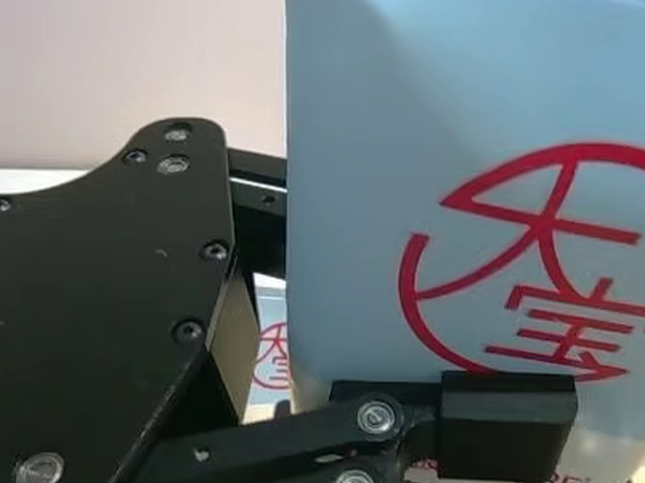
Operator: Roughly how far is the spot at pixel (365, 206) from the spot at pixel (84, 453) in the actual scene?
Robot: 1.5 inches
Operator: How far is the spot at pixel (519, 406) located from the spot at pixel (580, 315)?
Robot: 0.6 inches
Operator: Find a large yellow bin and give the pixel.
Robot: I can't tell, because I don't see any large yellow bin.
